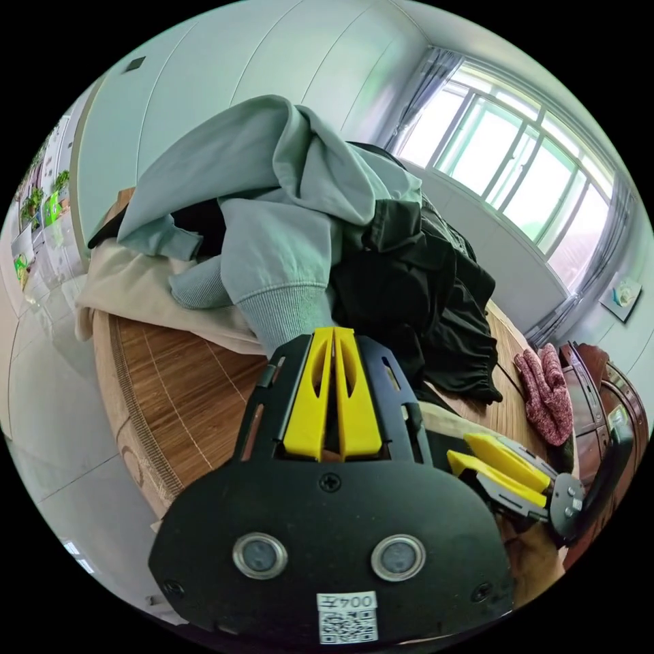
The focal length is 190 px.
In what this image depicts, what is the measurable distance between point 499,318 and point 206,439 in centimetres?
150.0

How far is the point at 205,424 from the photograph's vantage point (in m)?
0.17

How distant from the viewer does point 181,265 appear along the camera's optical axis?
255mm

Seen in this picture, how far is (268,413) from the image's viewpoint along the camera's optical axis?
7.0 centimetres

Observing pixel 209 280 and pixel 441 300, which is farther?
pixel 441 300

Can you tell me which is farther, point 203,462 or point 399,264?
point 399,264

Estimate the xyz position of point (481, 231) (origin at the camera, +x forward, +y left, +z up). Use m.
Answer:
(1.477, -1.599, 1.070)

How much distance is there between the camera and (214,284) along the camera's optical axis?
0.679 ft

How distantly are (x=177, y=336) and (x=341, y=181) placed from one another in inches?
11.64

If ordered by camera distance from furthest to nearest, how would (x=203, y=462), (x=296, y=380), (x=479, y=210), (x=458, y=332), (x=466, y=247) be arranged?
(x=479, y=210) > (x=466, y=247) > (x=458, y=332) > (x=203, y=462) > (x=296, y=380)

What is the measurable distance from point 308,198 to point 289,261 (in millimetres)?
92

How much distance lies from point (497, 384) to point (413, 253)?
51.7 centimetres

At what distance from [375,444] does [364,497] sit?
0.070 feet

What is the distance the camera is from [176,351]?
19.9 cm

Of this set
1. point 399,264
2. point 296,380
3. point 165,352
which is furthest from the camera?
point 399,264

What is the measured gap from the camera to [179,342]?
0.21 meters

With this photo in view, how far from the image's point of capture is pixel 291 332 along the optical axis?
0.603 ft

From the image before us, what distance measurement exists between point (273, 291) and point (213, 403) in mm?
142

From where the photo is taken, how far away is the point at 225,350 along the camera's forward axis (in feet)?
0.76

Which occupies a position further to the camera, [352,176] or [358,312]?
[358,312]

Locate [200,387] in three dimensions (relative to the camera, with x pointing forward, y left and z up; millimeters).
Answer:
(189, 149, -63)

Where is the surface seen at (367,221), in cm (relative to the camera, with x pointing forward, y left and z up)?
(22.2, -4.9, 14.4)

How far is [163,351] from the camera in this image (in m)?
0.19
